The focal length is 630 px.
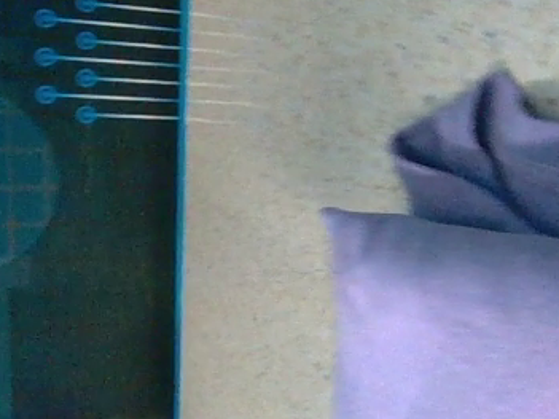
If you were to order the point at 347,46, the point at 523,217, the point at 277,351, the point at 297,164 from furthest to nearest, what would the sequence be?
the point at 277,351, the point at 297,164, the point at 347,46, the point at 523,217

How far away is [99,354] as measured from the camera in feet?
2.194

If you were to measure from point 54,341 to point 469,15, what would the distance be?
0.566 meters

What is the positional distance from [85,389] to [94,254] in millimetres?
150

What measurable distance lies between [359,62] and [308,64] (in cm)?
5.6

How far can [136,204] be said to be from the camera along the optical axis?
2.173 ft

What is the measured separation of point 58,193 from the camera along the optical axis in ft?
2.069

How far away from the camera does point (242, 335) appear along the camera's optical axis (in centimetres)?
44.8

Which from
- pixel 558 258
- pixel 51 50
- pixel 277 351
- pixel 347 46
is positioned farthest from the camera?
pixel 51 50

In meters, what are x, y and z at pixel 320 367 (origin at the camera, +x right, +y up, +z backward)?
(0.022, -0.082, -0.325)

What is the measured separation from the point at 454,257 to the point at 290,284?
21.0 cm

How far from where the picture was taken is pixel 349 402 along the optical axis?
0.228 meters

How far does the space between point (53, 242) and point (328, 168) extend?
1.358 feet

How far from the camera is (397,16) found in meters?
0.258

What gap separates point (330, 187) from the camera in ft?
1.030

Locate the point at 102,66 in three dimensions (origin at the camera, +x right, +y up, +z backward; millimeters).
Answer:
(-180, 145, -631)

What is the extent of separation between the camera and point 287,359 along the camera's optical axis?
0.367 m

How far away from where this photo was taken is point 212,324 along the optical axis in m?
0.523

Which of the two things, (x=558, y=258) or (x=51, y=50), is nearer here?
(x=558, y=258)

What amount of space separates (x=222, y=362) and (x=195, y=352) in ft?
0.289

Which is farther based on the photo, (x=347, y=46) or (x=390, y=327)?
(x=347, y=46)

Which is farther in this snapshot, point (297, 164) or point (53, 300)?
point (53, 300)

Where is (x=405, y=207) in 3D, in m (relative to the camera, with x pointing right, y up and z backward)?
(0.050, 0.001, -0.252)
